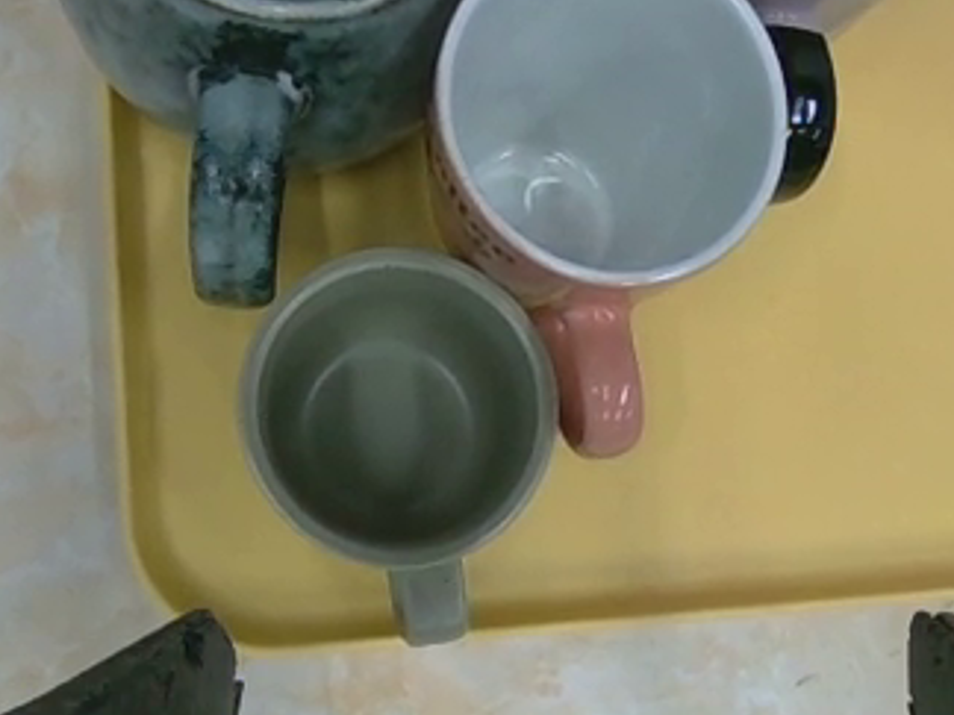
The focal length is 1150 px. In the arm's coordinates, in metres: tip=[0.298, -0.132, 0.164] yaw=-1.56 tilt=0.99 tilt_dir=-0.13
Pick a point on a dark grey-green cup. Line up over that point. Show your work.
Dark grey-green cup: at (396, 404)
Where the gripper would land: (465, 634)
Error right in the image ≈ -0.017 m
Error up in the image ≈ 0.057 m
Image right, in the arm's axes = (cos(yaw), sin(yaw)) = (cos(-1.56), sin(-1.56)) = (0.011, -1.000)
Image up, in the arm's axes = (-sin(yaw), cos(yaw)) = (1.000, 0.011)
Move = error right × image right + error up × image up = -0.017 × (0.011, -1.000) + 0.057 × (1.000, 0.011) = (0.057, 0.018) m
New position = tip + move = (0.298, -0.132) + (0.057, 0.018) = (0.355, -0.114) m
Length of the move = √(0.057² + 0.018²) = 0.060 m
Lined up already (within 0.02 m)? 0.060 ≥ 0.02, so no
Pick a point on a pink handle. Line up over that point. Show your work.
Pink handle: at (587, 333)
Where the gripper would land: (465, 634)
Error right in the image ≈ 0.019 m
Error up in the image ≈ 0.061 m
Image right, in the arm's axes = (cos(yaw), sin(yaw)) = (cos(-1.56), sin(-1.56)) = (0.011, -1.000)
Image up, in the arm's axes = (-sin(yaw), cos(yaw)) = (1.000, 0.011)
Move = error right × image right + error up × image up = 0.019 × (0.011, -1.000) + 0.061 × (1.000, 0.011) = (0.061, -0.018) m
New position = tip + move = (0.298, -0.132) + (0.061, -0.018) = (0.359, -0.150) m
Length of the move = √(0.061² + (-0.018)²) = 0.064 m
Lined up already (within 0.02 m)? 0.064 ≥ 0.02, so no
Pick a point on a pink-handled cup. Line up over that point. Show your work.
Pink-handled cup: at (605, 142)
Where the gripper would land: (465, 634)
Error right in the image ≈ 0.031 m
Error up in the image ≈ 0.120 m
Image right, in the arm's axes = (cos(yaw), sin(yaw)) = (cos(-1.56), sin(-1.56)) = (0.011, -1.000)
Image up, in the arm's axes = (-sin(yaw), cos(yaw)) = (1.000, 0.011)
Move = error right × image right + error up × image up = 0.031 × (0.011, -1.000) + 0.120 × (1.000, 0.011) = (0.120, -0.030) m
New position = tip + move = (0.298, -0.132) + (0.120, -0.030) = (0.418, -0.162) m
Length of the move = √(0.120² + (-0.030)²) = 0.124 m
Lined up already (within 0.02 m)? 0.124 ≥ 0.02, so no
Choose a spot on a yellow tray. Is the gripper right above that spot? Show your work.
Yellow tray: at (952, 375)
Where the gripper would land: (465, 634)
Error right in the image ≈ 0.138 m
Error up in the image ≈ 0.072 m
Image right, in the arm's axes = (cos(yaw), sin(yaw)) = (cos(-1.56), sin(-1.56)) = (0.011, -1.000)
Image up, in the arm's axes = (-sin(yaw), cos(yaw)) = (1.000, 0.011)
Move = error right × image right + error up × image up = 0.138 × (0.011, -1.000) + 0.072 × (1.000, 0.011) = (0.074, -0.137) m
New position = tip + move = (0.298, -0.132) + (0.074, -0.137) = (0.372, -0.269) m
Length of the move = √(0.074² + (-0.137)²) = 0.156 m
Lined up (within 0.02 m)? 0.156 ≥ 0.02, so no
